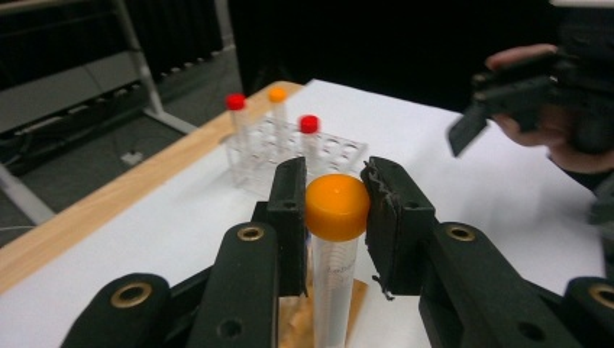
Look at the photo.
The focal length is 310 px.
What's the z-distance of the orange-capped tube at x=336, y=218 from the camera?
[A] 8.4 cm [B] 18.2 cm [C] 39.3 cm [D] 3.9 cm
[A] 8.4 cm

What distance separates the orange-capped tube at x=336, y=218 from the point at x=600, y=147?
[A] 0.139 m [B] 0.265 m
[B] 0.265 m

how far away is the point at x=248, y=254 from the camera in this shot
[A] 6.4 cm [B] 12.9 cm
[A] 6.4 cm

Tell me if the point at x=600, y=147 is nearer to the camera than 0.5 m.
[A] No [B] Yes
[B] Yes

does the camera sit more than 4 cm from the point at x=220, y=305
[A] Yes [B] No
[A] Yes

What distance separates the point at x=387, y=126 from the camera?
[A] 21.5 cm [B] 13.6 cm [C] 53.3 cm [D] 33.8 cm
[C] 53.3 cm

